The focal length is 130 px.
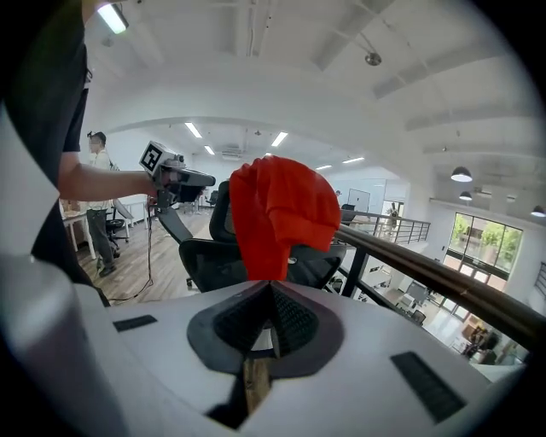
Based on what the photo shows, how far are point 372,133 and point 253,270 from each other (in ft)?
11.857

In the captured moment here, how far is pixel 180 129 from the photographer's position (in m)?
3.424

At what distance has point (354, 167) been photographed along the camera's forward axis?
474.6 centimetres

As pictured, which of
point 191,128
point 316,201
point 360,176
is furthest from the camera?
point 360,176

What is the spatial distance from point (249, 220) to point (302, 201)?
101mm

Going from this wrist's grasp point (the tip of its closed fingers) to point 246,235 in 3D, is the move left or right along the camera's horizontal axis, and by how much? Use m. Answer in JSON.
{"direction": "left", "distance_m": 0.040}

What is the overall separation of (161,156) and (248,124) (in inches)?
81.36

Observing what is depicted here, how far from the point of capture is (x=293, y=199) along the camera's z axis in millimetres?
160

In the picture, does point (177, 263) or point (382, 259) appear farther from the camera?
point (177, 263)

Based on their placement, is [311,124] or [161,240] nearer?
[311,124]

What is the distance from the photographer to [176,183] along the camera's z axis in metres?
0.263

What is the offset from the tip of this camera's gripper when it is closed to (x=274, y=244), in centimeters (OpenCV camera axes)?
(1.1, -0.7, 11.3)

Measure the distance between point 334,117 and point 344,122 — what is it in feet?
0.777

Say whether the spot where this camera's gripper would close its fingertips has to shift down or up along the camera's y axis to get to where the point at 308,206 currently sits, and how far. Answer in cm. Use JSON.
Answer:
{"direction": "up", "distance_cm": 6.8}

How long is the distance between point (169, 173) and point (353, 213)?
305.9 centimetres

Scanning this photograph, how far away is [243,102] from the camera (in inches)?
61.66

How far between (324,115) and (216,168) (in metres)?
4.752

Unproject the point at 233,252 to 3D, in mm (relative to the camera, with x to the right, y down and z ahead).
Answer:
(-98, 87, 315)

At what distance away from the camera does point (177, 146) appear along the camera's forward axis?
4205mm

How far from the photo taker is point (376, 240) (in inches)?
18.43

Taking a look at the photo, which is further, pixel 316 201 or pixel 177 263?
pixel 177 263

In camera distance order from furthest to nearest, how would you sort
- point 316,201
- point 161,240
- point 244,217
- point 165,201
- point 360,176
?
1. point 360,176
2. point 161,240
3. point 165,201
4. point 244,217
5. point 316,201

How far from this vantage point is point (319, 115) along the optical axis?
1859mm

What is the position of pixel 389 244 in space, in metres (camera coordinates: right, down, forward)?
(0.478, 0.108, 0.411)

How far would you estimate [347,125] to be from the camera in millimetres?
2005

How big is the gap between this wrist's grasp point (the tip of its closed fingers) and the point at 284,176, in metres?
0.128

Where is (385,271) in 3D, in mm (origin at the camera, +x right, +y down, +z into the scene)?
(4177, 1984, 3641)
